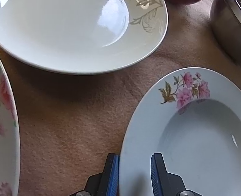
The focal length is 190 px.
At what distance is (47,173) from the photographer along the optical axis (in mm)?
122

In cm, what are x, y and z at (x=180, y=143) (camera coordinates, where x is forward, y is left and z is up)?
(16.2, -5.3, -4.0)

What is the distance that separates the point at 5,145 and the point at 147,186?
97 millimetres

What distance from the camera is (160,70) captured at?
19.3 cm

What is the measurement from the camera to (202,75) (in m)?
0.18

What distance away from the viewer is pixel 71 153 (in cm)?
13.3

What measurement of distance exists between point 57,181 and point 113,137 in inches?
2.18

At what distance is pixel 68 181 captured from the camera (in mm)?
125

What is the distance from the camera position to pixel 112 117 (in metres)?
0.15

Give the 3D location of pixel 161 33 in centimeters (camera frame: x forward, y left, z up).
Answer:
(17.0, -3.7, 6.0)

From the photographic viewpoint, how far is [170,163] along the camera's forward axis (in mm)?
153

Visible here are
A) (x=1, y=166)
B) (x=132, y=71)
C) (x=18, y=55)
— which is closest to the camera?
(x=1, y=166)

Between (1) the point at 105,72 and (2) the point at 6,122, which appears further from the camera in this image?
(1) the point at 105,72

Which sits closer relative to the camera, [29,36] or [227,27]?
[29,36]

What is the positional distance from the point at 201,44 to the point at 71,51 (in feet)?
0.56

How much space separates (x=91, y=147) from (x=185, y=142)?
0.08 m

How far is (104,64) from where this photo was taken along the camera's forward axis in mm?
143

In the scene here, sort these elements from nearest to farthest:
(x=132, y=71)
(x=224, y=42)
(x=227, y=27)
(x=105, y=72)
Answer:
(x=105, y=72) < (x=132, y=71) < (x=227, y=27) < (x=224, y=42)

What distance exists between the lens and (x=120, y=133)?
154mm

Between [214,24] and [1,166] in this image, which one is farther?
[214,24]

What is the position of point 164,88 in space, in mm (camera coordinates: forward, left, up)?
(152, -35, 8)

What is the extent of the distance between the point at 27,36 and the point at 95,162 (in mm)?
116

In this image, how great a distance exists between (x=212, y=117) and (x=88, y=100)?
12.4 cm
